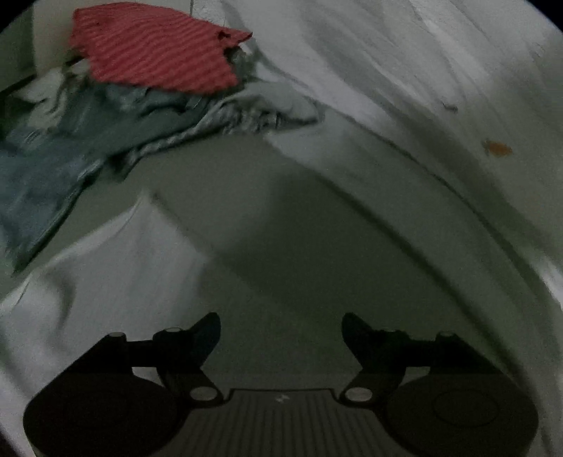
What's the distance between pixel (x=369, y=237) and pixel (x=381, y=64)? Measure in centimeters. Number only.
39.1
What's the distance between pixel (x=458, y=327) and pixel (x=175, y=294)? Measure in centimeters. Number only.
30.0
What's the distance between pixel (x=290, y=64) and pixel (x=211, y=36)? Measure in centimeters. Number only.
30.4
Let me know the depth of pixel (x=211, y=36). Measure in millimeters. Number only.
255
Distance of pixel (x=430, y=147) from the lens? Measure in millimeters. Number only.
447
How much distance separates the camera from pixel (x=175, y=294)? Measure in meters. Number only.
0.201
